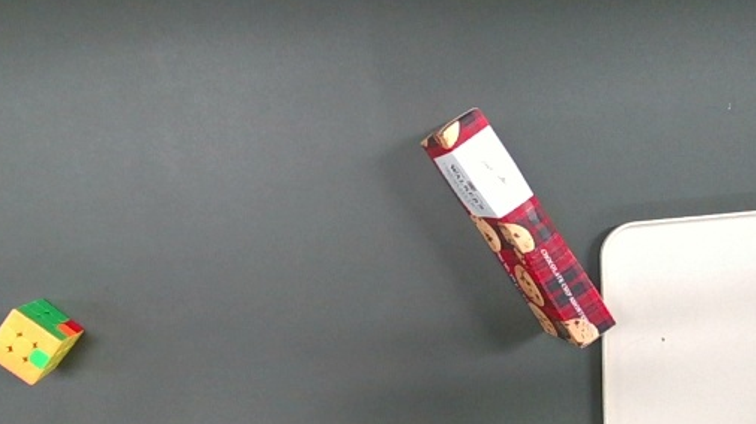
How long is the red cookie box at column 504, row 209, measured along its longest visible side? A rough figure will do.
Somewhere around 24 cm.
How far back from the lens is the red cookie box at column 504, row 209? A rough figure will do.
The camera is 51 cm from the red cookie box at column 504, row 209.
